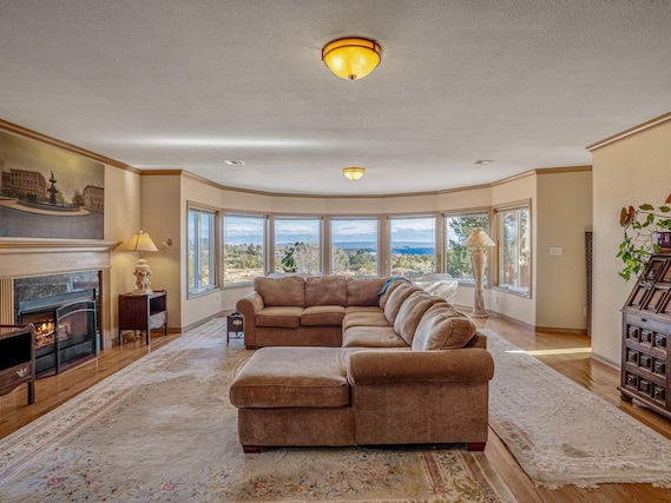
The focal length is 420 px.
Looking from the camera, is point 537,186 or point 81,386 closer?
point 81,386

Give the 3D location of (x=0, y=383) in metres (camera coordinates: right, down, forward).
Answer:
(-2.61, 1.03, 3.37)

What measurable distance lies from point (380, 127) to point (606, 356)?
3.54 m

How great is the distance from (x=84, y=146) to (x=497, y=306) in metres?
6.86

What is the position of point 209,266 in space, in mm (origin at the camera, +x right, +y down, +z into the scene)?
(-2291, 279, 7752)

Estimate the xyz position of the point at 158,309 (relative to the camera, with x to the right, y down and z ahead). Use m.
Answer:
(-2.57, 0.84, 6.23)

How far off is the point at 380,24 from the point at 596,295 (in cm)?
419

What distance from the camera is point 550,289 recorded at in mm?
6252

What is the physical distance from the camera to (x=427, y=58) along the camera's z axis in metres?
2.59

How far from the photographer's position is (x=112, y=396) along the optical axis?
3.79 m

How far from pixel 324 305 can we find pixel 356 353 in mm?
3054

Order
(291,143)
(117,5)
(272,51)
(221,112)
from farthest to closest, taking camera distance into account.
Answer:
(291,143) > (221,112) > (272,51) > (117,5)

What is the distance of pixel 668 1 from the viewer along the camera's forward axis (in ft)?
6.40

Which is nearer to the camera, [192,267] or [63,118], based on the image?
[63,118]

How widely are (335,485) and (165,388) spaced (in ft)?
7.46

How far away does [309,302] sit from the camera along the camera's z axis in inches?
233

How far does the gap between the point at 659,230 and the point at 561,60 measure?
90.3 inches

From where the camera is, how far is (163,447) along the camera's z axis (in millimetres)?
2828

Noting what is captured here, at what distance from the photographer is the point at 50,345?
4479mm

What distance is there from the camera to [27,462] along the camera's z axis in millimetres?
2658

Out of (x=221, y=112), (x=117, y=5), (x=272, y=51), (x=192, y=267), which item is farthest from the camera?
(x=192, y=267)

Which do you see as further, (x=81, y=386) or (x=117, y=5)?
(x=81, y=386)

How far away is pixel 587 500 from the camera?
7.18 feet
